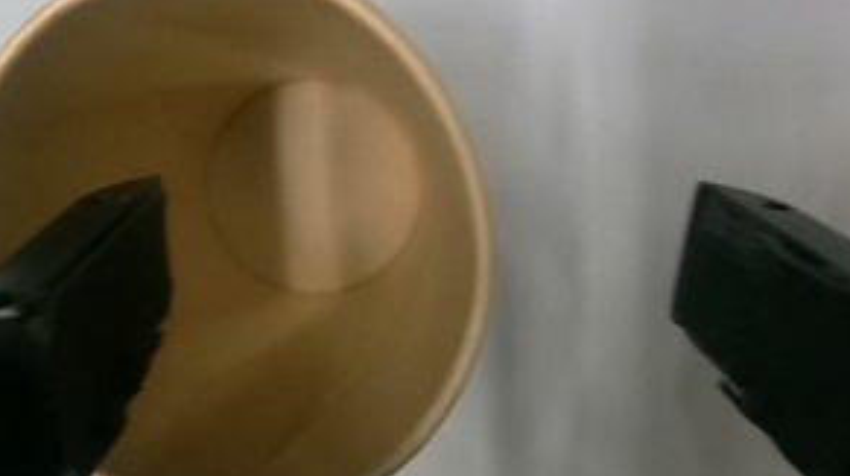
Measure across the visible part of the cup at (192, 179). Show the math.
Physical size: about 7.2 cm
Endpoints: (53, 0), (408, 457)
Size in the image = sqrt((408 - 53)^2 + (457 - 0)^2) = 579 px
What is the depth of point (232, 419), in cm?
10.6
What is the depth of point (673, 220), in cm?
15.3
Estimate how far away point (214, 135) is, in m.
0.156
